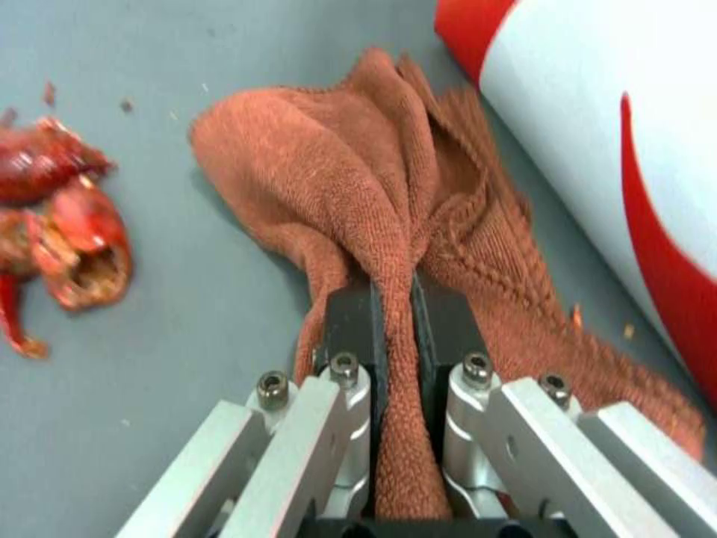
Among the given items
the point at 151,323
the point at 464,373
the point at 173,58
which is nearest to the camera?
the point at 464,373

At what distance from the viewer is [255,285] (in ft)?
0.464

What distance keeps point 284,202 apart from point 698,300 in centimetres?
14.6

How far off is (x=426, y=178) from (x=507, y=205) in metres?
0.039

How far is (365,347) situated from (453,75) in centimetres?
18.2

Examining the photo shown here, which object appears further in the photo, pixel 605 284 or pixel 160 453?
pixel 605 284

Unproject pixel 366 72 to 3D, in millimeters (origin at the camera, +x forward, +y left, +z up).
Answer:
(170, -3, 72)

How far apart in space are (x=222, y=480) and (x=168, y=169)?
14.3 centimetres

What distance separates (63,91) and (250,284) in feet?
0.542

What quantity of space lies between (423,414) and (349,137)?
90 millimetres

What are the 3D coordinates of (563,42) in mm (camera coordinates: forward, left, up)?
(148, -83, 72)

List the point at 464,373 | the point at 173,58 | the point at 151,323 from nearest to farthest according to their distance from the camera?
1. the point at 464,373
2. the point at 151,323
3. the point at 173,58

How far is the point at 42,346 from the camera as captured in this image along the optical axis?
0.125m

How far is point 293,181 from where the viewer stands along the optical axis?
0.455ft

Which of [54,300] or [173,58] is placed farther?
[173,58]

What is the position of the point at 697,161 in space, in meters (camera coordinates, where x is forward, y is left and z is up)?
(0.110, -0.102, 0.026)

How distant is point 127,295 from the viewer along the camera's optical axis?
137mm

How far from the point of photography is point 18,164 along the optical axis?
14.5cm

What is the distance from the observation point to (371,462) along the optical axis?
9.6cm

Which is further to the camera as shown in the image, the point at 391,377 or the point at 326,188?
the point at 326,188

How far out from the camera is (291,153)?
0.142 m

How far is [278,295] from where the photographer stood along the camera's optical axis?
13.9 centimetres

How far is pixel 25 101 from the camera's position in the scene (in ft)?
0.657
